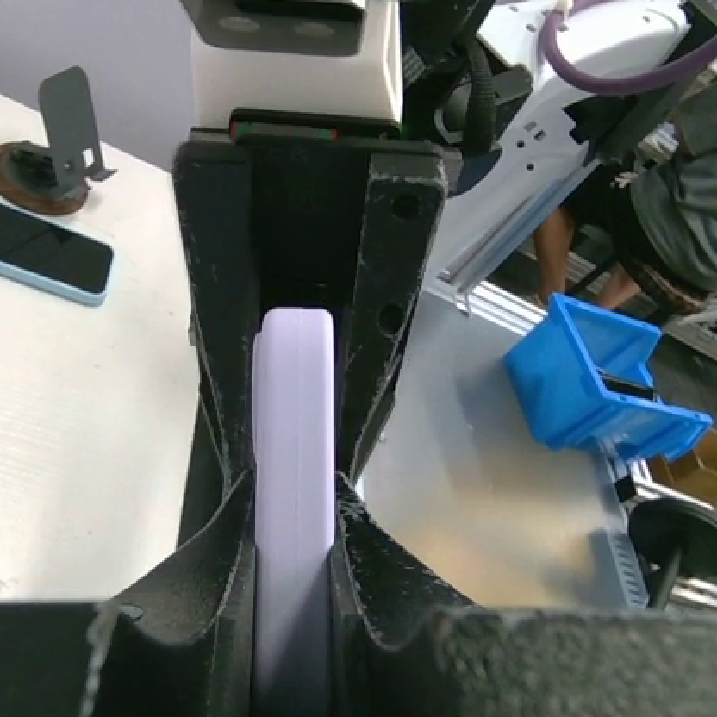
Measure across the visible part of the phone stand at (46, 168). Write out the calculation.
Physical span ≈ 10.6 cm
Edge pixels: (19, 205), (92, 108)
Span in the image = √((92 - 19)² + (205 - 108)²) = 121 px
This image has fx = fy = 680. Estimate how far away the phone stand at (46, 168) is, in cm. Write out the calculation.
Distance = focal length · physical span / span in the image = 680 · 10.6 / 121 = 59.6 cm
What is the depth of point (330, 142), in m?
0.19
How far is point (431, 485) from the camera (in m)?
0.68
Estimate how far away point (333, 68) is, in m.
0.18
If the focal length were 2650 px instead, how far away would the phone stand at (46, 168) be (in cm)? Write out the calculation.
Distance = focal length · physical span / span in the image = 2650 · 10.6 / 121 = 232.1 cm
